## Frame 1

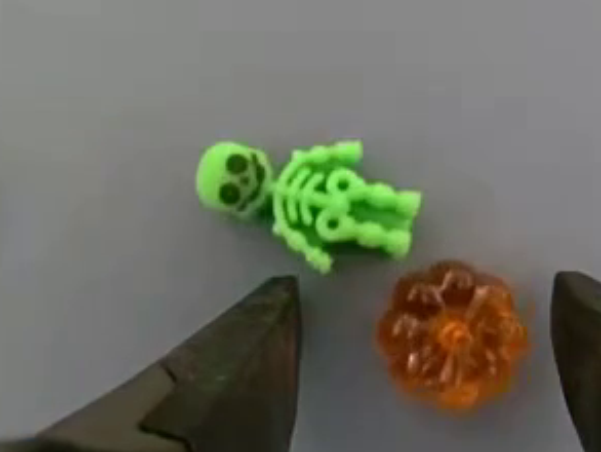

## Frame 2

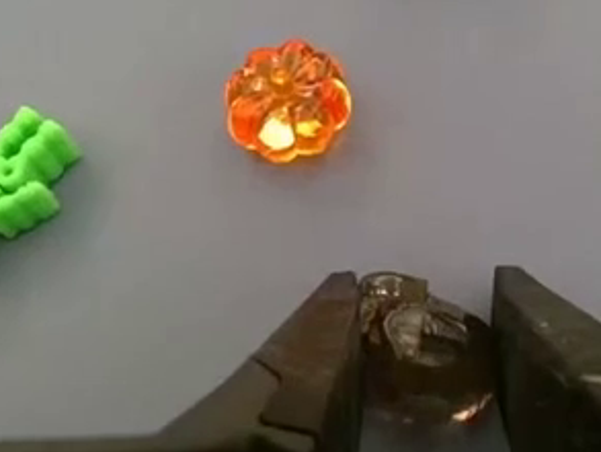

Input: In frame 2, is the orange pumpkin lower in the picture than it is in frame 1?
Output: no
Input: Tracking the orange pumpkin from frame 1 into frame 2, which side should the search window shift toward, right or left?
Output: left
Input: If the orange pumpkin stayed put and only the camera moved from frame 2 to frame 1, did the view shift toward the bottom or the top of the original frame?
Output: the top
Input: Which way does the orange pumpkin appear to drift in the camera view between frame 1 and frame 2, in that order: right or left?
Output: left
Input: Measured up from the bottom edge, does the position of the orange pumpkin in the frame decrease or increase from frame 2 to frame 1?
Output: decrease
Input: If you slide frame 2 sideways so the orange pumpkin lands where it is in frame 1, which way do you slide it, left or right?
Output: right
